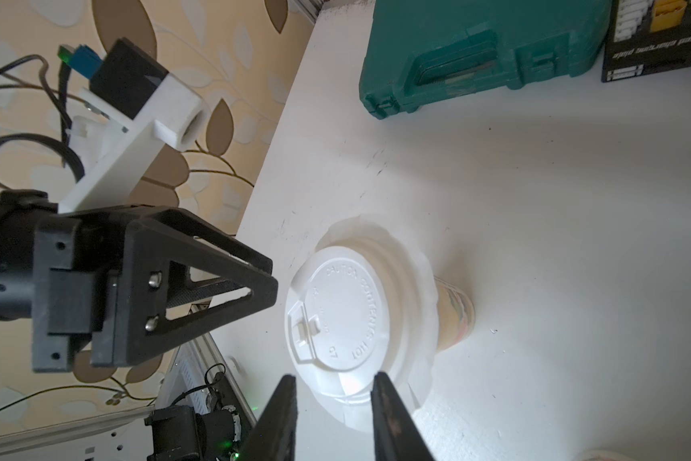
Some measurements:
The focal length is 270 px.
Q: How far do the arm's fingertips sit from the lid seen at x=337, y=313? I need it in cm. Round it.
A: 8 cm
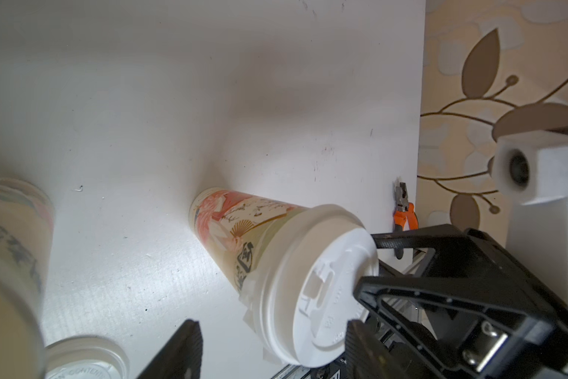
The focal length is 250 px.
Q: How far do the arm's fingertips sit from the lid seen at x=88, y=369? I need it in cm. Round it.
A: 22 cm
